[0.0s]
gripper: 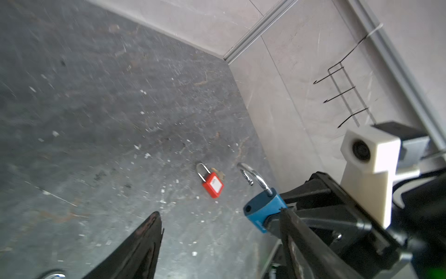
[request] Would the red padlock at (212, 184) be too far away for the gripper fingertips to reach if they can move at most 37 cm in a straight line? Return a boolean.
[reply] False
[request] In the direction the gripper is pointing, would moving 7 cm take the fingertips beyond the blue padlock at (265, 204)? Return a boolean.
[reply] True
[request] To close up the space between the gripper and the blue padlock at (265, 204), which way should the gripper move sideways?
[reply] right
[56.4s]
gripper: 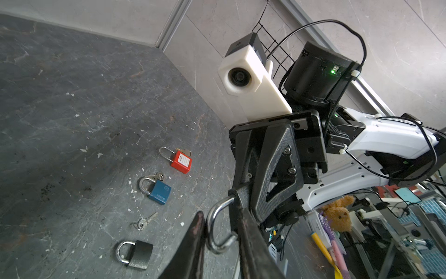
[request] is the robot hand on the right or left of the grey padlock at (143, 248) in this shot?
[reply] right
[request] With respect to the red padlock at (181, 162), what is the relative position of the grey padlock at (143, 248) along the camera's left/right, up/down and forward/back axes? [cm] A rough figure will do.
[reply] 2 to the left; 10 down; 15 back
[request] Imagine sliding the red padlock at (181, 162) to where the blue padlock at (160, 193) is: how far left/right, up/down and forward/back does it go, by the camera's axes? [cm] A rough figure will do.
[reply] 2 to the left; 4 down; 8 back
